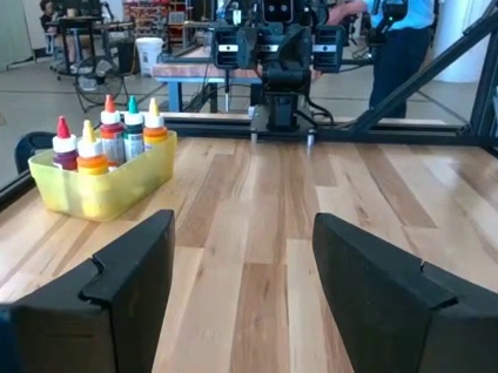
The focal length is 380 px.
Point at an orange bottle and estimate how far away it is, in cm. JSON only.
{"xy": [155, 130], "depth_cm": 54.9}
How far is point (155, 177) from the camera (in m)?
0.546
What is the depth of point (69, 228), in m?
0.459
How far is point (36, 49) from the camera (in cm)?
513.5
